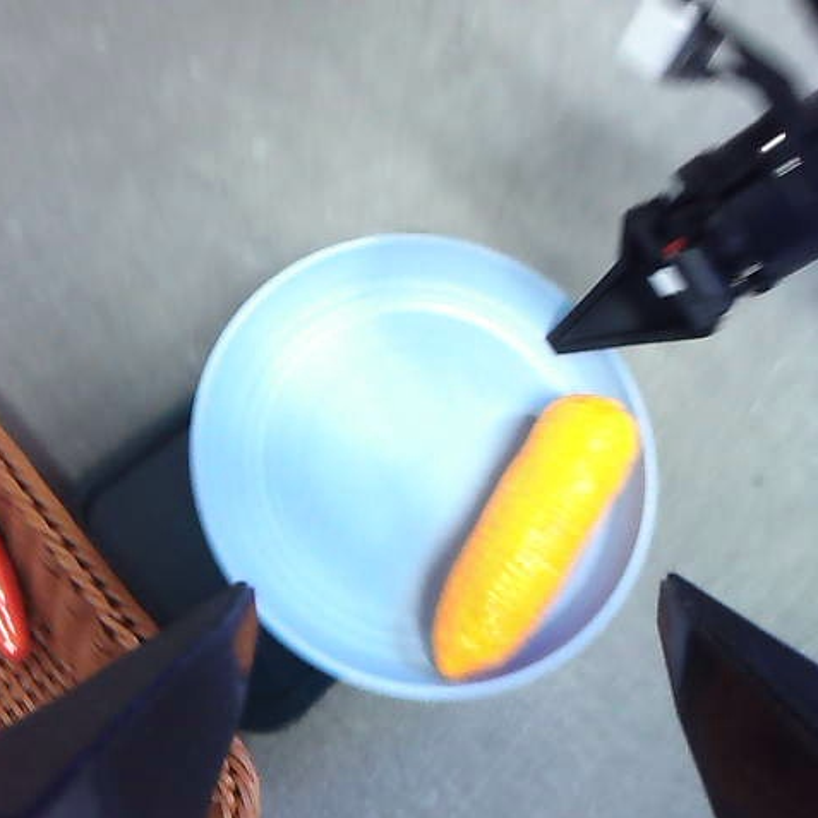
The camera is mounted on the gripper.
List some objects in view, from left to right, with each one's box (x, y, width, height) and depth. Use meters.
black tray: [79, 405, 255, 326]; 0.400 m
light blue plate: [190, 235, 467, 465]; 0.414 m
orange toy vegetable: [432, 394, 208, 285]; 0.363 m

